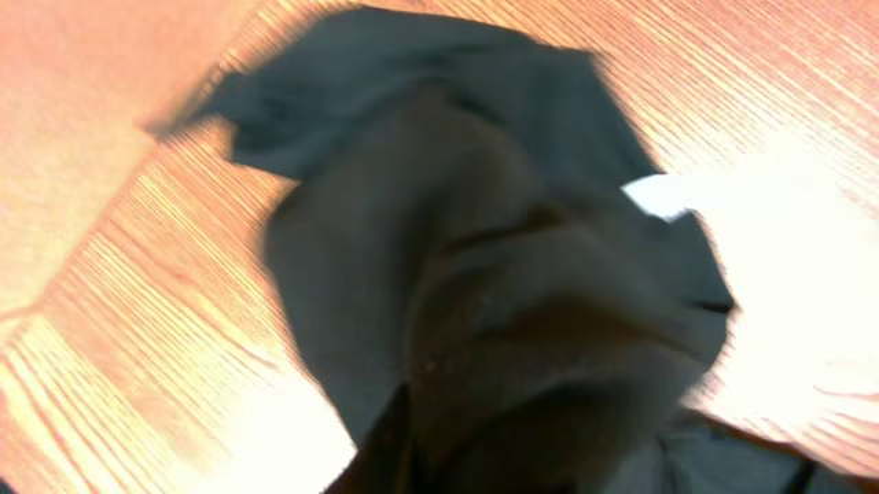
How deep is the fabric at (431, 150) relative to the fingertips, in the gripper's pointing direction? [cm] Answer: approximately 23.4 cm
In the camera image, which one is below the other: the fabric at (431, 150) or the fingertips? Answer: the fingertips
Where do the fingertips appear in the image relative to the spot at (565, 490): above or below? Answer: above
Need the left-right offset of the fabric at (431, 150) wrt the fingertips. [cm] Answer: left 0.6 cm
